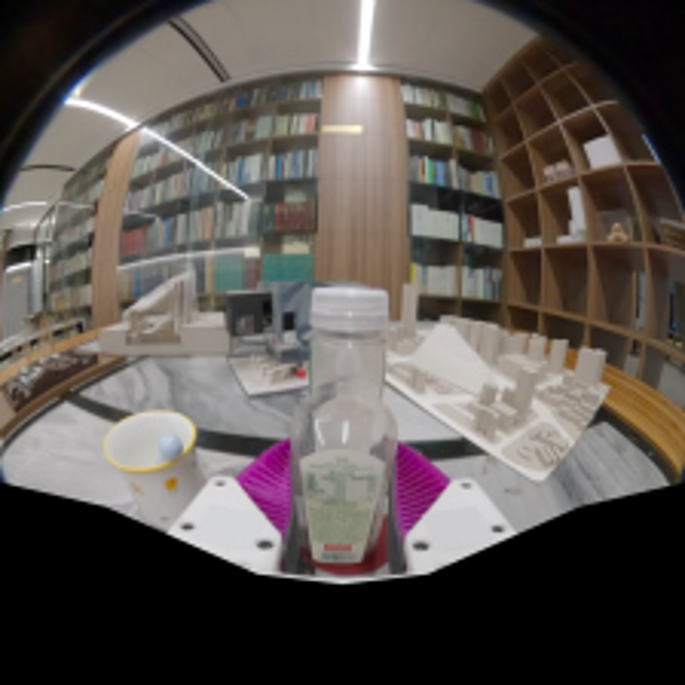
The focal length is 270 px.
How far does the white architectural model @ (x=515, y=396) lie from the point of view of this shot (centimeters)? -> approx. 37.4cm
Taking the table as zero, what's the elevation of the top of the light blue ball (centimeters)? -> approx. 10.9cm
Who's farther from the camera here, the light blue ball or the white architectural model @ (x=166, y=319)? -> the white architectural model
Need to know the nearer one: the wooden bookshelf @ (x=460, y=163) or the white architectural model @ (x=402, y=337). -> the white architectural model
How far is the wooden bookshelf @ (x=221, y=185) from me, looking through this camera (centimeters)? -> approx. 191.0cm
